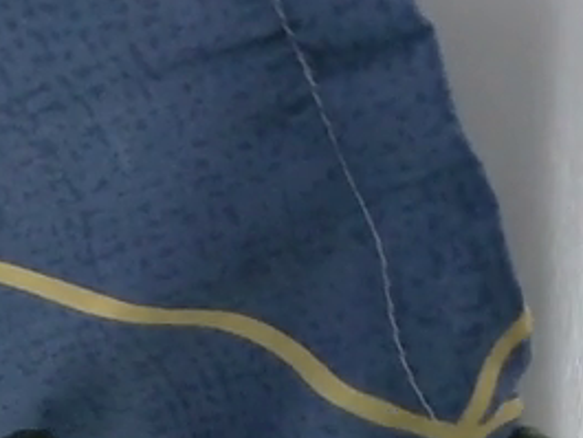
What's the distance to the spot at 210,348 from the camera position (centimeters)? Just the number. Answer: 14.2
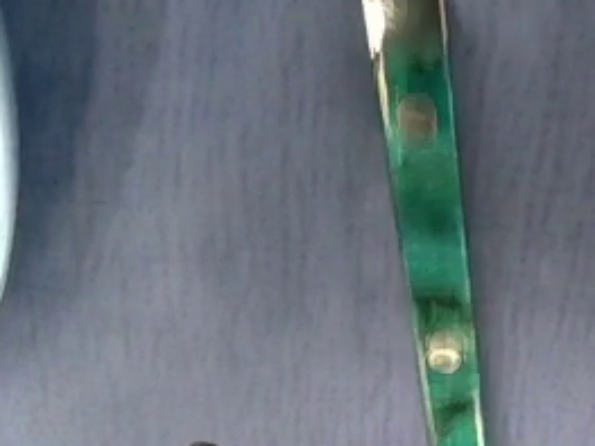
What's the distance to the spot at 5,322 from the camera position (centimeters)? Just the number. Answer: 18.3
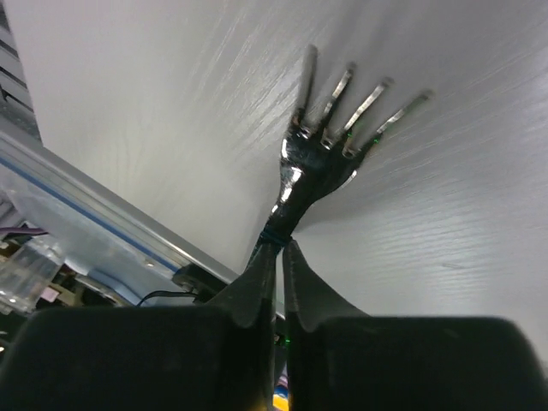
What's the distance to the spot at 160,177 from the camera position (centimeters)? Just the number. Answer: 16.7
